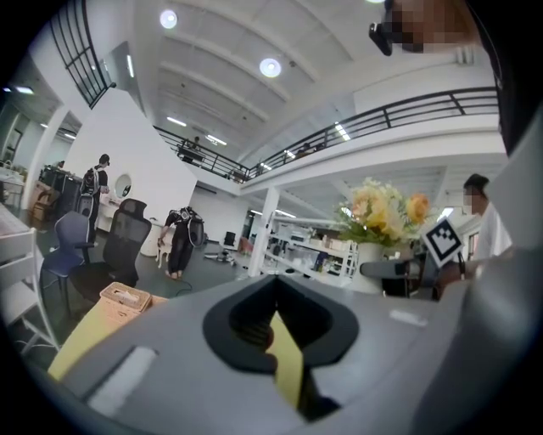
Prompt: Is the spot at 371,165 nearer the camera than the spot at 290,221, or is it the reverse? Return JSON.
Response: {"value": "spot at 371,165"}

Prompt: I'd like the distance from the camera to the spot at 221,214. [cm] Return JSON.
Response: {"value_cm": 572}

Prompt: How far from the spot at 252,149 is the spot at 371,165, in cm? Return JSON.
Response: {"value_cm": 573}

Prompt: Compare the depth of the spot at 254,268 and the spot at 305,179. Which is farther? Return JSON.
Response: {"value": "spot at 254,268"}

